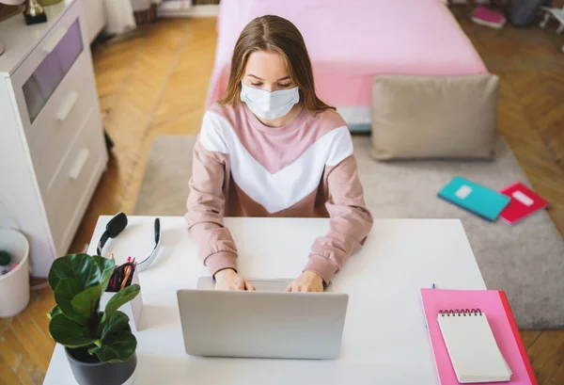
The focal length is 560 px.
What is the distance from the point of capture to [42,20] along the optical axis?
1.82 m

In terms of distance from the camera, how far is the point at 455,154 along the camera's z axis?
2.64 metres

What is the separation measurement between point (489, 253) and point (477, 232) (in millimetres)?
125

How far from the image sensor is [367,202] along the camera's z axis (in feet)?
8.00

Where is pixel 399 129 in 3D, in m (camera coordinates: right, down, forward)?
(0.53, -0.29, 2.57)

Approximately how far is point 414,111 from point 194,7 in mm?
2139

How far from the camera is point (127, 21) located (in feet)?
11.8

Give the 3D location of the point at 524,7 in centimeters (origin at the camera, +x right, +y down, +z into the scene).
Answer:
(168, -129, 391)

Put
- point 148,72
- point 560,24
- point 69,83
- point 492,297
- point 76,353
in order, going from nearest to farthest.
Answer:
1. point 76,353
2. point 492,297
3. point 69,83
4. point 148,72
5. point 560,24

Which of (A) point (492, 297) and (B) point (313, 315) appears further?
(A) point (492, 297)

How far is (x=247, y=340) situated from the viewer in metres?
1.00

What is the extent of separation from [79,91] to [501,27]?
3.07 metres

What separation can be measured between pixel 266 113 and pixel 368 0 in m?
1.91

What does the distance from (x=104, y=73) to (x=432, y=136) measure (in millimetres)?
1926

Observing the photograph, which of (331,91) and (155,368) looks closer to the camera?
(155,368)

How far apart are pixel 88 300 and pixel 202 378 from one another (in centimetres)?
27

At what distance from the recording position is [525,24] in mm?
3988

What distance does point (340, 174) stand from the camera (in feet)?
4.37

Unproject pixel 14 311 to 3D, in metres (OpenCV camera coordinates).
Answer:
(-0.92, 0.41, 1.93)

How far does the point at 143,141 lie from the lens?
109 inches

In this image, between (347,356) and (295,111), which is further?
(295,111)

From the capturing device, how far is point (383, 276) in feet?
3.96

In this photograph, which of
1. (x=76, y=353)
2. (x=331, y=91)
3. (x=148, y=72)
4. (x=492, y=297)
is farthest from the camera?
(x=148, y=72)
